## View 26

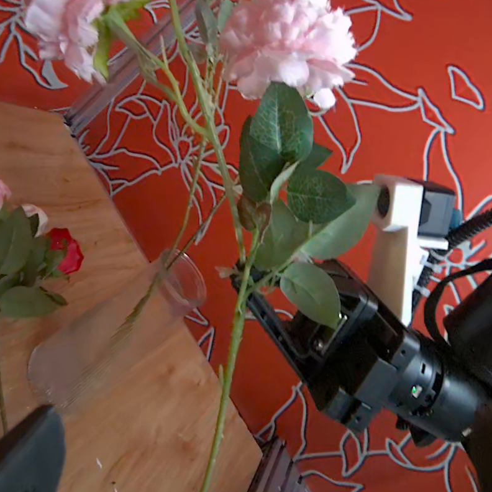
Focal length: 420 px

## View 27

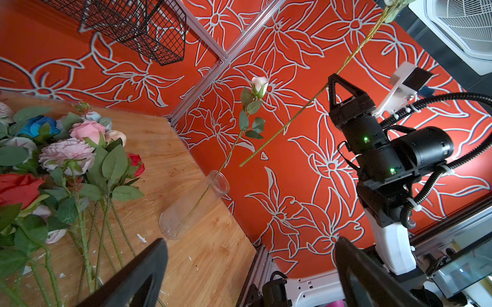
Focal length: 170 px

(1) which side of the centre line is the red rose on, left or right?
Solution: left
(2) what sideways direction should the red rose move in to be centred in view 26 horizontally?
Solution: right
